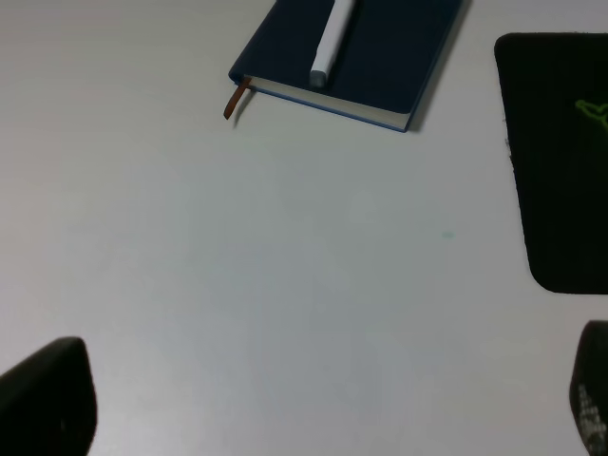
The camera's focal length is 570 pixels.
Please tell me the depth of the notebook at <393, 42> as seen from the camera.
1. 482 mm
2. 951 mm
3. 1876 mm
1
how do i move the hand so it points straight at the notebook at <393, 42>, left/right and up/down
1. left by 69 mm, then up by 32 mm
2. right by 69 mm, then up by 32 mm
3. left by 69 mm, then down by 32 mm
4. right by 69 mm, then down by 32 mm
2
